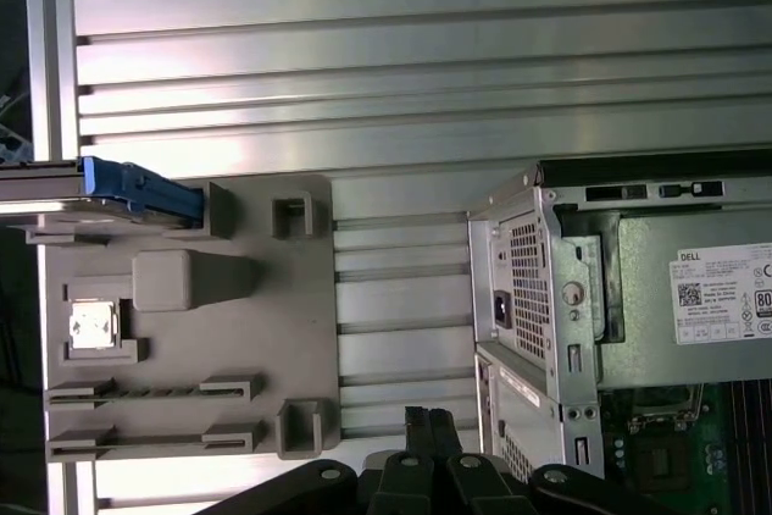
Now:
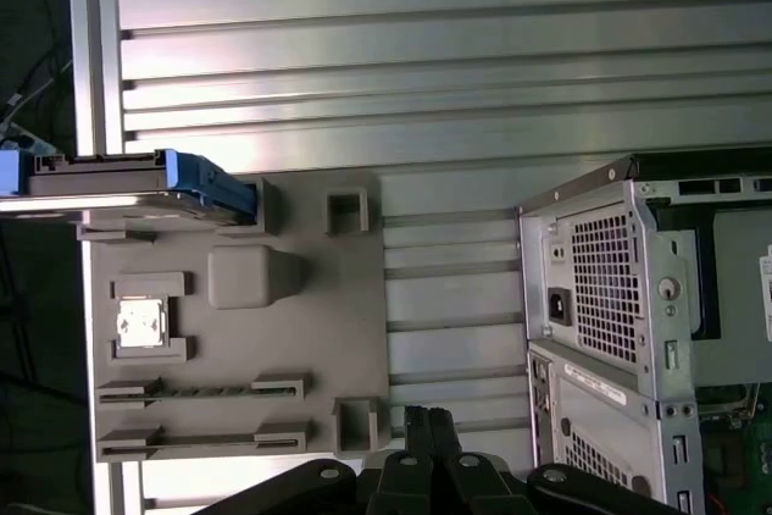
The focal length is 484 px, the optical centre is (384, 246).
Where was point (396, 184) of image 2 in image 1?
[351, 188]
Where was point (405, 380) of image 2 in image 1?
[356, 381]
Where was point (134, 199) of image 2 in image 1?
[60, 205]
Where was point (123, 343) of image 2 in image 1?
[75, 345]
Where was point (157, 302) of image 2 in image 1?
[109, 304]
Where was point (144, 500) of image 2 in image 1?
[98, 500]
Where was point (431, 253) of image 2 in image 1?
[381, 256]
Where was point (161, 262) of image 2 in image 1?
[114, 265]
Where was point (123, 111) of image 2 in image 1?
[79, 116]
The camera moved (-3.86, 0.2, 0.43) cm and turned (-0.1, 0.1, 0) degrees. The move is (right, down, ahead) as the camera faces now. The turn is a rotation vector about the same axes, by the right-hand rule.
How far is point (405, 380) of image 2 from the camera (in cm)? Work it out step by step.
Match in image 1: (356, 381)
Lens distortion: small
Corrected for the turn = (356, 381) rotated by (0.1, -0.1, 0) degrees = (355, 380)
Parallax in x = 355 - 405 = -50 px
Pixels from centre = 355 - 384 = -29 px
Depth = (focal length · move right - pixels from centre · move ahead) / parallax = (484 · (-3.86) - (-29) · 0.43) / (-50) = (-1868.24 - (-12.47)) / (-50) = -1855.77 / (-50) = 37.1 cm
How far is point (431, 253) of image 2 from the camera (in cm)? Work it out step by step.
Match in image 1: (381, 256)
Lens distortion: small
Corrected for the turn = (381, 256) rotated by (0.1, -0.1, 0) degrees = (380, 255)
Parallax in x = 380 - 431 = -51 px
Pixels from centre = 380 - 384 = -4 px
Depth = (focal length · move right - pixels from centre · move ahead) / parallax = (484 · (-3.86) - (-4) · 0.43) / (-51) = (-1868.24 - (-1.72)) / (-51) = -1866.52 / (-51) = 36.6 cm
